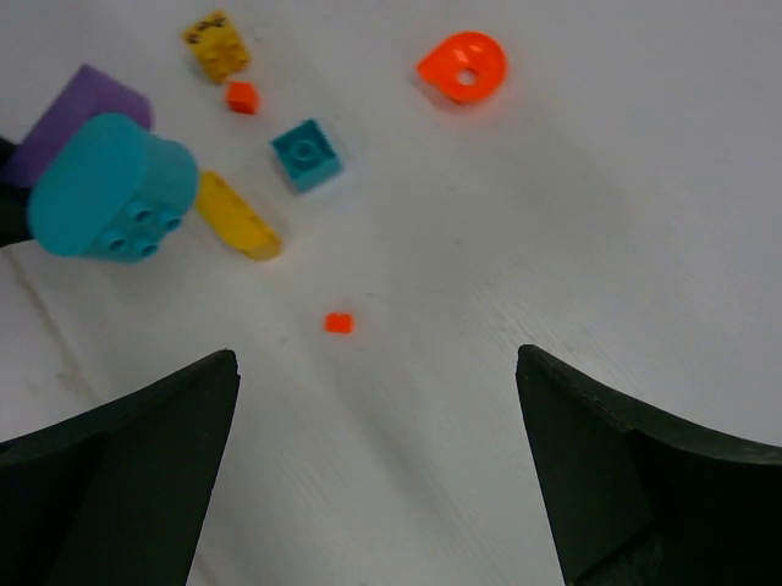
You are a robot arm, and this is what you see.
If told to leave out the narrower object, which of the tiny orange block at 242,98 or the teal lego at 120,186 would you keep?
The teal lego.
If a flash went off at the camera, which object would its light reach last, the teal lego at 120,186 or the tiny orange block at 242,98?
The tiny orange block.
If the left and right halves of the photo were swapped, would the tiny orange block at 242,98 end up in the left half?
No.
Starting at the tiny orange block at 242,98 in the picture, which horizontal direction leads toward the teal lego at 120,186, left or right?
Left.
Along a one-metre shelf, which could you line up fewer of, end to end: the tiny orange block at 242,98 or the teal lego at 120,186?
The teal lego.
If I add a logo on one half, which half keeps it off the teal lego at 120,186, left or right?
Right.
